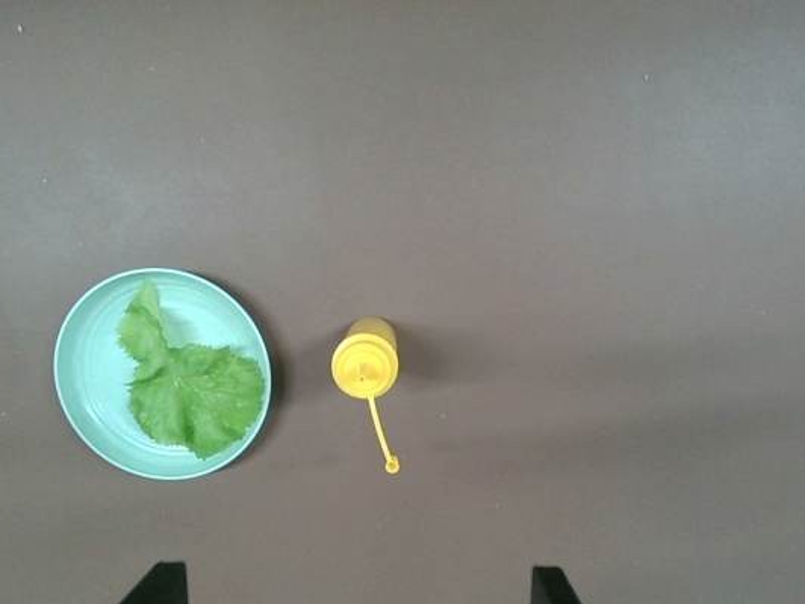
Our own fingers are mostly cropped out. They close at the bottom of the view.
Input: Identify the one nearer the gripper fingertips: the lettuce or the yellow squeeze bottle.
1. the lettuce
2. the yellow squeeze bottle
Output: 2
